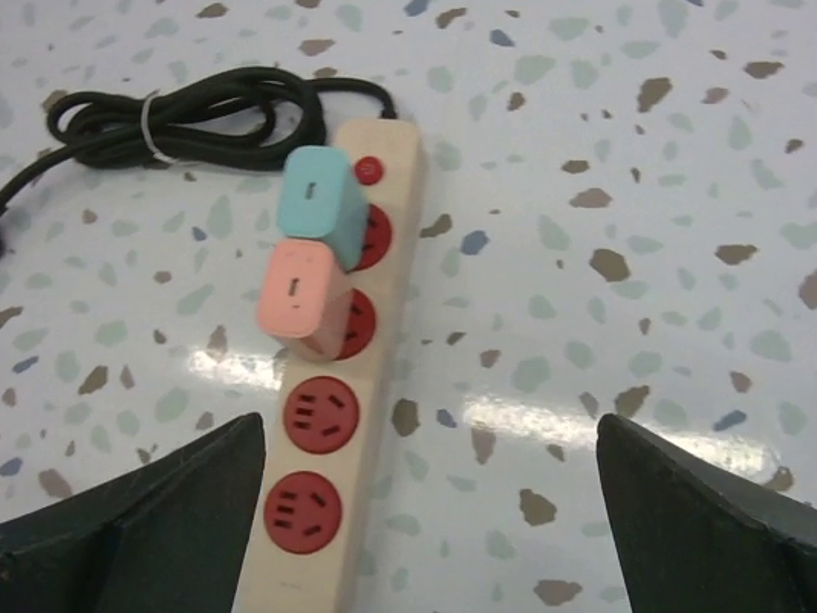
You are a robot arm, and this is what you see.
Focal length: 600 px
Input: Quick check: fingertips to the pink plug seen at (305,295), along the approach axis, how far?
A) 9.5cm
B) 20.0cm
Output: A
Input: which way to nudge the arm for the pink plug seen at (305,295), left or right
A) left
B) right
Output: A
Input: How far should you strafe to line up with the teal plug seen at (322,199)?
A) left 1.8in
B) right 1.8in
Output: A
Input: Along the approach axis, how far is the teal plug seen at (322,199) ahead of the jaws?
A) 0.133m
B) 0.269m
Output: A
